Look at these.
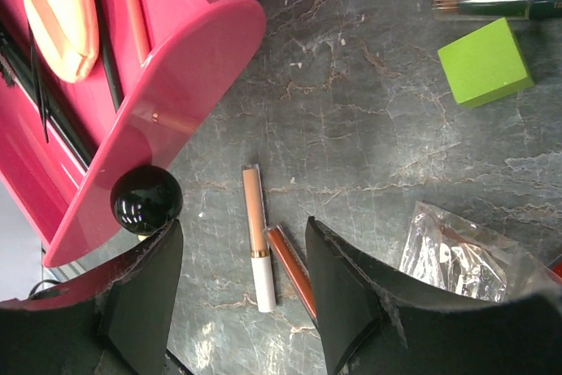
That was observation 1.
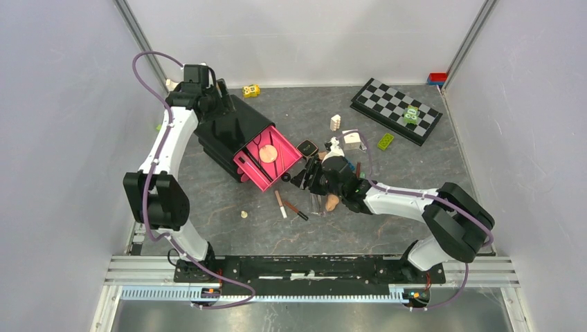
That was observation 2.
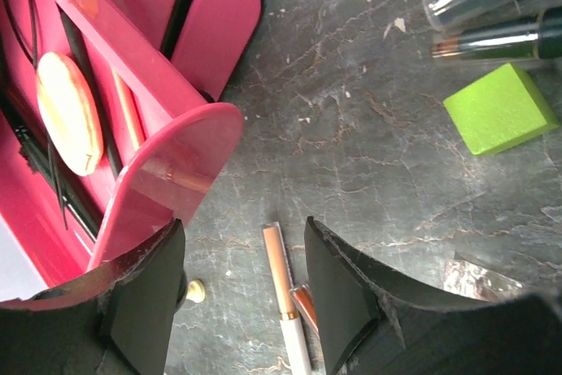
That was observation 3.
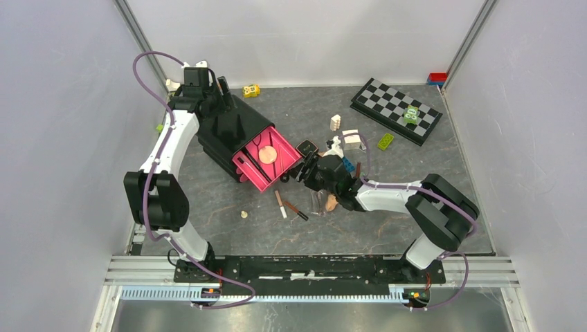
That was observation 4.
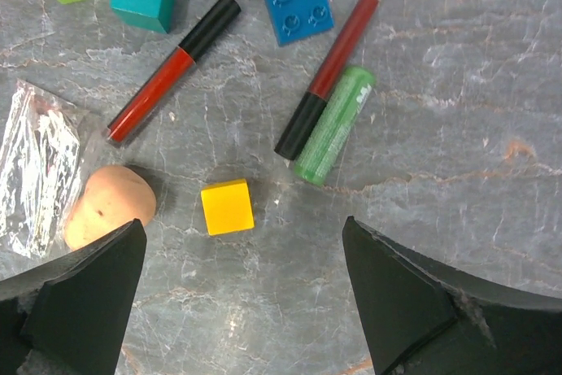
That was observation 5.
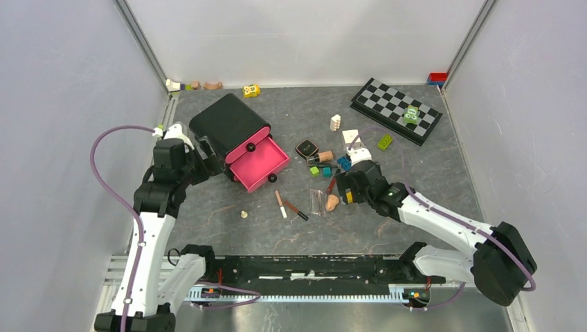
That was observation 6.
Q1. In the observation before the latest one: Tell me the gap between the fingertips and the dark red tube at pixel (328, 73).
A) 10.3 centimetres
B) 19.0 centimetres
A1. A

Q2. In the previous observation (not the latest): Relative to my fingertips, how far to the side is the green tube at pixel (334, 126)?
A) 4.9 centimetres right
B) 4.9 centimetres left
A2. A

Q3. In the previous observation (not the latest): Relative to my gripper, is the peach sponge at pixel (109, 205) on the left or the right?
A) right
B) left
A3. B

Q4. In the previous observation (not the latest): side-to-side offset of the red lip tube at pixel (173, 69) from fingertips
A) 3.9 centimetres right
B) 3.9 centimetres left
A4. B

